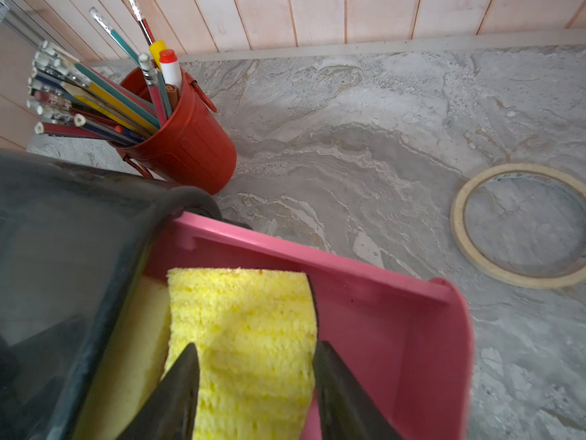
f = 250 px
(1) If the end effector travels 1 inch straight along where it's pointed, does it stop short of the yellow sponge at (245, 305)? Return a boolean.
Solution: false
